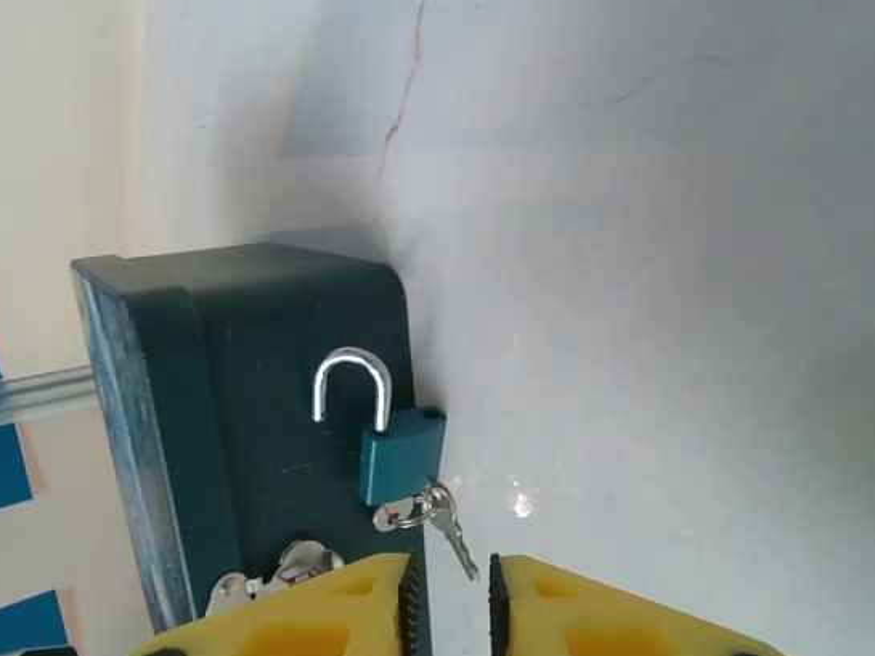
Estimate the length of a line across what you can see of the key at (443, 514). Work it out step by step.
Real size ≈ 2.5 cm
Endpoints: (433, 483), (459, 561)
Size in the image = √((459 - 433)² + (561 - 483)²) = 82 px
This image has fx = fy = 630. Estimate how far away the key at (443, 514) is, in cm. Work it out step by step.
Distance from the camera = focal length × real size / size in the image = 630 × 2.5 / 82 = 19.2 cm
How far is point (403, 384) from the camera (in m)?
0.188
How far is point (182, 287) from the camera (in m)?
0.151
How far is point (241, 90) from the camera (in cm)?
26.2
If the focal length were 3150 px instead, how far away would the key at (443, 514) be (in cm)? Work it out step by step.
Distance from the camera = focal length × real size / size in the image = 3150 × 2.5 / 82 = 96.0 cm
